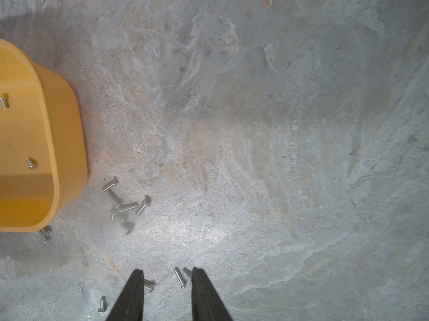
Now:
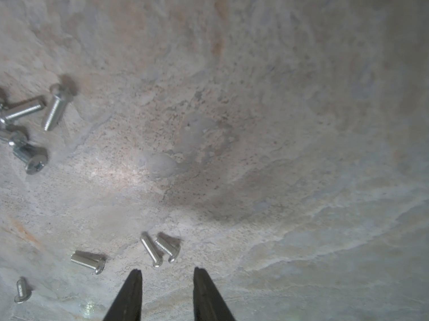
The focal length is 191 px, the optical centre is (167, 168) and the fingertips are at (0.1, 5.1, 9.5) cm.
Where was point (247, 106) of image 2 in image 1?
[220, 208]
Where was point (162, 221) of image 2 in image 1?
[185, 261]
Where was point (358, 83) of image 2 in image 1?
[262, 202]
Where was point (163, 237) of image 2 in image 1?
[186, 270]
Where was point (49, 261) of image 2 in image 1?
[122, 285]
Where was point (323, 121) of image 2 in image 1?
[252, 215]
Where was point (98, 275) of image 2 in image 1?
[148, 295]
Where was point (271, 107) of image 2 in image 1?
[230, 209]
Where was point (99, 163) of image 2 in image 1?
[157, 230]
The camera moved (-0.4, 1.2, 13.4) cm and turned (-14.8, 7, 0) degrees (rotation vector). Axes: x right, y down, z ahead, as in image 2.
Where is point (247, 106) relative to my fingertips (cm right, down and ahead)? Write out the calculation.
Same point in image 1: (220, 208)
Lens distortion: small
Corrected for the turn = (220, 208) rotated by (14.8, -7, 0) degrees = (195, 158)
Disparity in x = 195 - 247 = -52 px
Pixels from centre = 195 - 167 = 28 px
Depth = (focal length * move right - pixels from centre * move ahead) / disparity = (191 * (-0.4) - 28 * 13.4) / (-52) = (-76.4 - 375.2) / (-52) = -451.6 / (-52) = 8.7 cm
Right of the camera: about 3.6 cm
Down from the camera: about -2.6 cm
Offset = (right, down, depth) - fingertips = (3.6, -2.6, 8.7) - (0.1, 5.1, 9.5) = (3.5, -7.7, -0.8) cm
Between the fingers? no
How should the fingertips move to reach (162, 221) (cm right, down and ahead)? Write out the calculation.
Same point in image 1: (185, 261)
Lens distortion: small, but non-square pixels can throw off triangulation
Estimated depth: about 11.9 cm
Right of the camera: about -0.4 cm
Down from the camera: about 3.1 cm
Offset = (right, down, depth) - fingertips = (-0.4, 3.1, 11.9) - (0.1, 5.1, 9.5) = (-0.5, -2.0, 2.4) cm
Between the fingers? no
